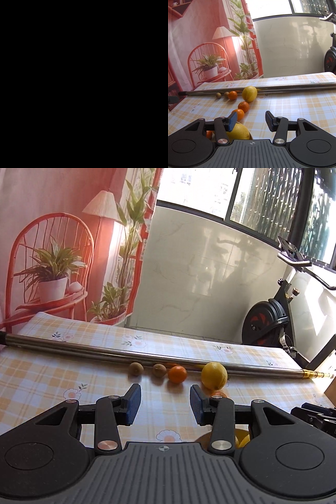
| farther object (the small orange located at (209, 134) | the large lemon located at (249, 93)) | The large lemon |
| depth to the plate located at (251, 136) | 19 centimetres |
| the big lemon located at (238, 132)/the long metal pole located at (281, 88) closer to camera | The big lemon |
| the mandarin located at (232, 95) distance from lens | 38 centimetres |
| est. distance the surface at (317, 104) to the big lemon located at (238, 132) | 25 centimetres |
